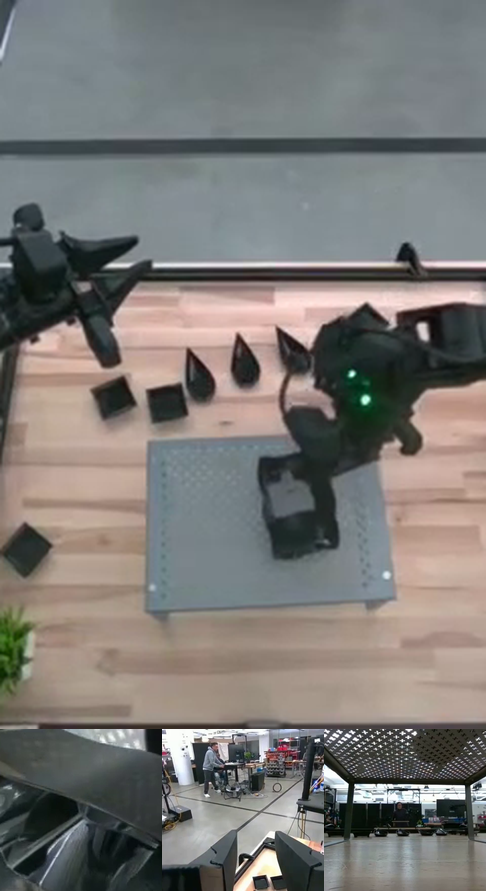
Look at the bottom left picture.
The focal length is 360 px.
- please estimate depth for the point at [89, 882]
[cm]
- The point at [89, 882] sits about 13.9 cm away.
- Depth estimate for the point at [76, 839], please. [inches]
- Roughly 5.6 in from the viewpoint.
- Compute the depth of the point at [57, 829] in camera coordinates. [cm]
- Roughly 14.4 cm.
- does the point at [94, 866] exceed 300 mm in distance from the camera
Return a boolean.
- False
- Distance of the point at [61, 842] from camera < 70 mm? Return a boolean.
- False
